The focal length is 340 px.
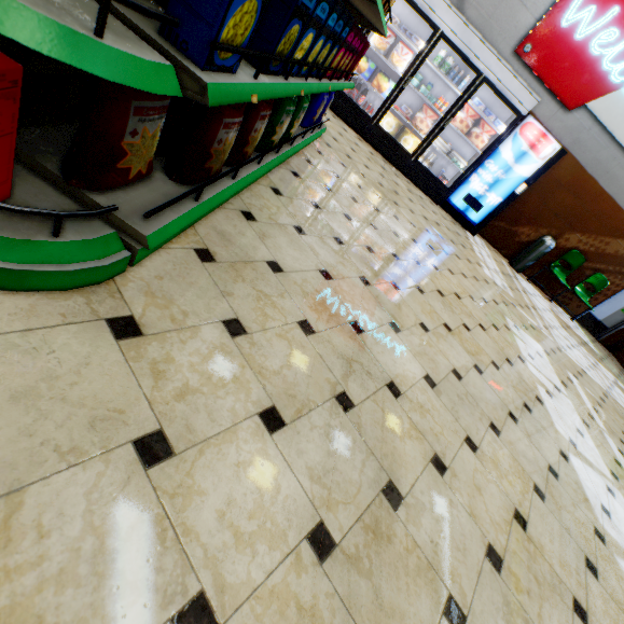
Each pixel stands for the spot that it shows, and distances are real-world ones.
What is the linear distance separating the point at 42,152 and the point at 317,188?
7.92ft

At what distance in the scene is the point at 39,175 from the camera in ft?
4.25

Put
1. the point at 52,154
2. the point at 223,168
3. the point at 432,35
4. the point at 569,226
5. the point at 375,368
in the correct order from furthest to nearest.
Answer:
1. the point at 569,226
2. the point at 432,35
3. the point at 223,168
4. the point at 375,368
5. the point at 52,154

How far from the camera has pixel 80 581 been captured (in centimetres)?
74

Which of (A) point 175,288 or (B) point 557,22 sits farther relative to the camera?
(B) point 557,22

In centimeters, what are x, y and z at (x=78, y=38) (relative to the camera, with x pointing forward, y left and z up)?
(75, 49, 57)

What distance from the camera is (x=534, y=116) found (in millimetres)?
6916

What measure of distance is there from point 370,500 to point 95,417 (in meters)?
1.03

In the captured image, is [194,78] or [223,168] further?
[223,168]

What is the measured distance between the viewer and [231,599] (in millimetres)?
875

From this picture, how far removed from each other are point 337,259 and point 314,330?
0.93m

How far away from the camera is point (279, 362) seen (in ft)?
5.07

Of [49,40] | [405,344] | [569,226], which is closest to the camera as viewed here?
[49,40]

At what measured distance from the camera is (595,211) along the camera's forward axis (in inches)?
297

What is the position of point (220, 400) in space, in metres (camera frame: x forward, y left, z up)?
(1.24, 0.33, -0.32)

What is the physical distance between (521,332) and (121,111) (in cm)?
497

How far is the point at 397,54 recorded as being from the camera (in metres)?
6.25

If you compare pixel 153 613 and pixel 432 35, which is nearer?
pixel 153 613

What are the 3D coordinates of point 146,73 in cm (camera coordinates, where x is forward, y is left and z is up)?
(87, 40, 58)

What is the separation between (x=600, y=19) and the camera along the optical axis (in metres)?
6.00

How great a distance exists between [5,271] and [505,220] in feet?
29.7

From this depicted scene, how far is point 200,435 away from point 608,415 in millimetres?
5696

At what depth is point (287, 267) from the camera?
2109 mm
